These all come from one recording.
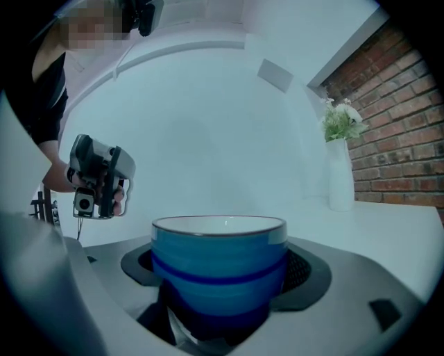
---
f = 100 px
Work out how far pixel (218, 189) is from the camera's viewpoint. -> about 460 mm
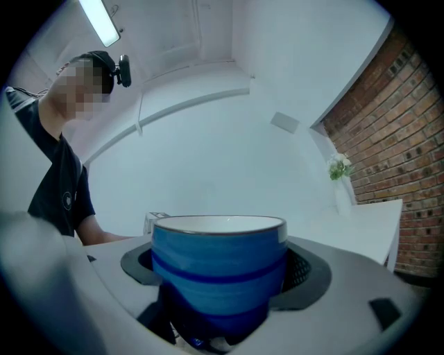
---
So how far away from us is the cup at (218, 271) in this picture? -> about 48 mm
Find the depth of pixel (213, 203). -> about 666 mm
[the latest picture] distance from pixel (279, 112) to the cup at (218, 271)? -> about 967 mm
